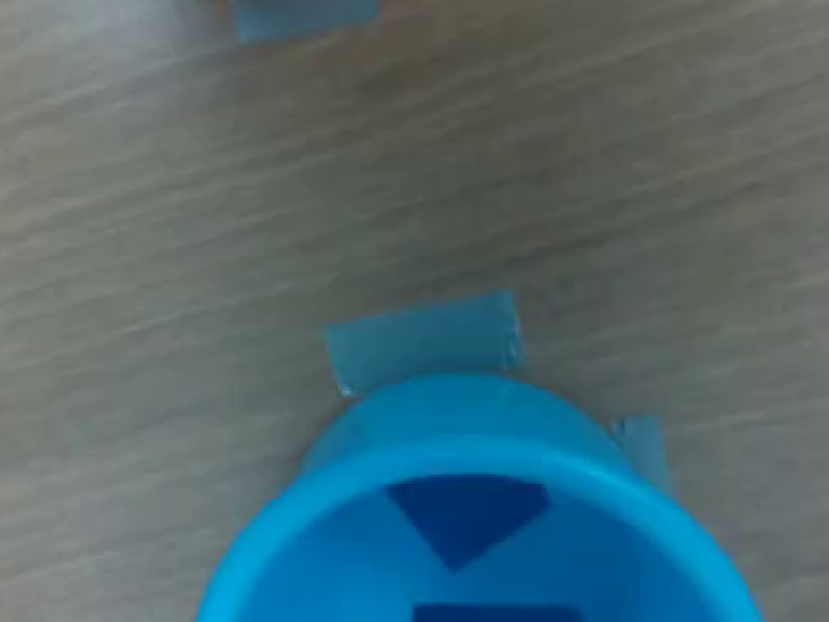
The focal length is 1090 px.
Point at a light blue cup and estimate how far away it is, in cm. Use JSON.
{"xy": [331, 569], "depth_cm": 25.9}
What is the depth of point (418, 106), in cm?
23.8
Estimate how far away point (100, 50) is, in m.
0.245
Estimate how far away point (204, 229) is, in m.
0.251
